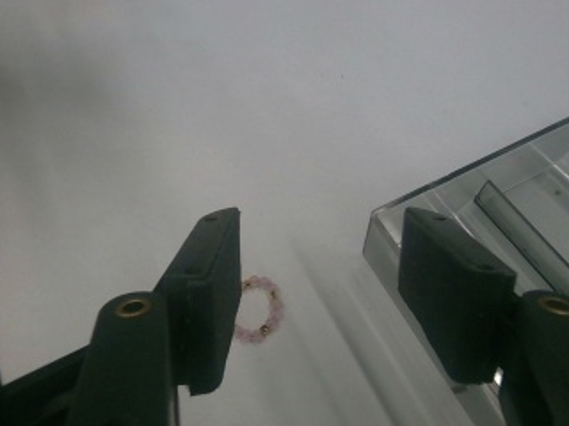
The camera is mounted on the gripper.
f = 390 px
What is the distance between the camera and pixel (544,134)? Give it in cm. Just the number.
15.1
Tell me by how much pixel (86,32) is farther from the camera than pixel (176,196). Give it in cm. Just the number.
7.0
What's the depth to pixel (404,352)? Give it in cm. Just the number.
15.5
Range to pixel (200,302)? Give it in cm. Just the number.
7.0
